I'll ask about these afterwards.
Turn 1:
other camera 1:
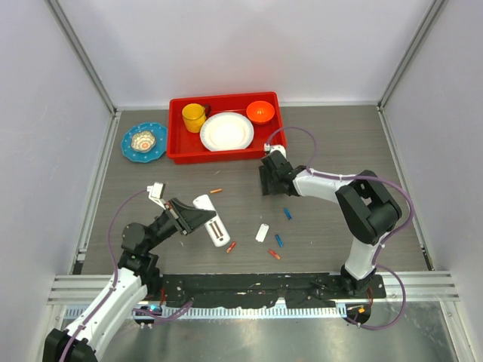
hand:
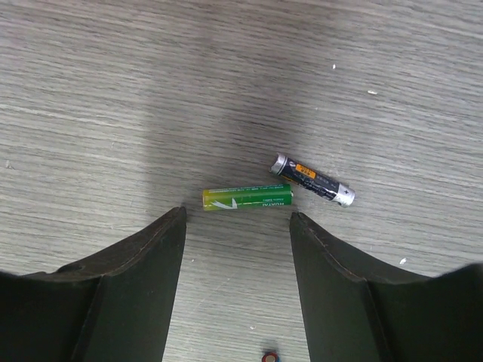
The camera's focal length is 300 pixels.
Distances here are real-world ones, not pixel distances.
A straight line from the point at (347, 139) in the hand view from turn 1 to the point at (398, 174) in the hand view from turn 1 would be 3 cm long.
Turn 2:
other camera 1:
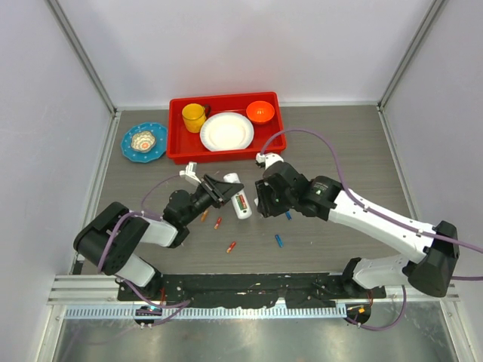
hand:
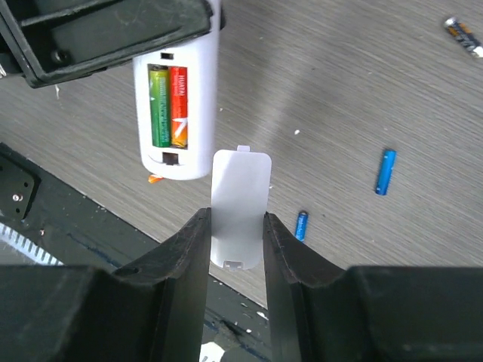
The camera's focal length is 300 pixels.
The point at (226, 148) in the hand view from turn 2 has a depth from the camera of 31 cm.
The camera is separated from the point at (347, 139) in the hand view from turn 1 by 14 cm.
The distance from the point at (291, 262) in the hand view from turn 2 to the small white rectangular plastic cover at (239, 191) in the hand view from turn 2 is 6 cm.
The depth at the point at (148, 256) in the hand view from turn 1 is 9 cm.
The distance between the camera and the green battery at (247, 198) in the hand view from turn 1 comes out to 14 cm.
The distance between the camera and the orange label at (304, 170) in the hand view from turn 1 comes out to 14 cm.
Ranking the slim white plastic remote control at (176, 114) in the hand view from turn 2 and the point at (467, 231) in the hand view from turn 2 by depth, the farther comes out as the point at (467, 231) in the hand view from turn 2.
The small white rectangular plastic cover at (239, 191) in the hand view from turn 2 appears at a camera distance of 14 cm.
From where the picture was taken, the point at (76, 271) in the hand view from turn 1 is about 7 cm away.
